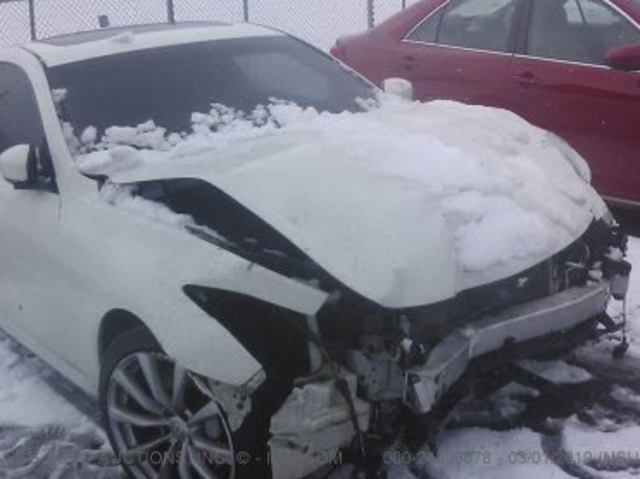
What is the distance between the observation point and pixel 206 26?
4688 millimetres

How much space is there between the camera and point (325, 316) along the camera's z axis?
9.55ft

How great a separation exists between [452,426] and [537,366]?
0.63 meters

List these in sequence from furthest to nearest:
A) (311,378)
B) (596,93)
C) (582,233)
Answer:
(596,93)
(582,233)
(311,378)

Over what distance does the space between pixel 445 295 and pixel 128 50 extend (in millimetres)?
2170

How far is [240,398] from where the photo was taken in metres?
2.80

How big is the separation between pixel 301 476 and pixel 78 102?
1.96 m

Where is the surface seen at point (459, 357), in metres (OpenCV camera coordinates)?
(0.45, 0.38, 2.86)

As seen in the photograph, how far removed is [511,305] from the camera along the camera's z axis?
3170mm

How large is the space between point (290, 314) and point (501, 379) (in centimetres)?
87

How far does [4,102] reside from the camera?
430cm

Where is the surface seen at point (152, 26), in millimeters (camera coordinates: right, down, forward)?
(-856, -1094, 4703)

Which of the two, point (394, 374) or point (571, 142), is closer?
point (394, 374)

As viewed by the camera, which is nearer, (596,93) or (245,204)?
(245,204)

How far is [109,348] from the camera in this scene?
3.24 meters

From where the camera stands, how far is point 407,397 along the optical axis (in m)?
2.80

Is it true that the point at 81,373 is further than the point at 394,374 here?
Yes

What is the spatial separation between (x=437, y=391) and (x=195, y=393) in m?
0.81

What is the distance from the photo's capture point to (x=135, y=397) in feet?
10.4

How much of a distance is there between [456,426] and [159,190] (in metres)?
1.50

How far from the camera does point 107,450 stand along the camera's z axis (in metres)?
3.63

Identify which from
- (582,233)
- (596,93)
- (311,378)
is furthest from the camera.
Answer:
(596,93)

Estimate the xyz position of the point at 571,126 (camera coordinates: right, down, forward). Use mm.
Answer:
(1630, -731, 5768)
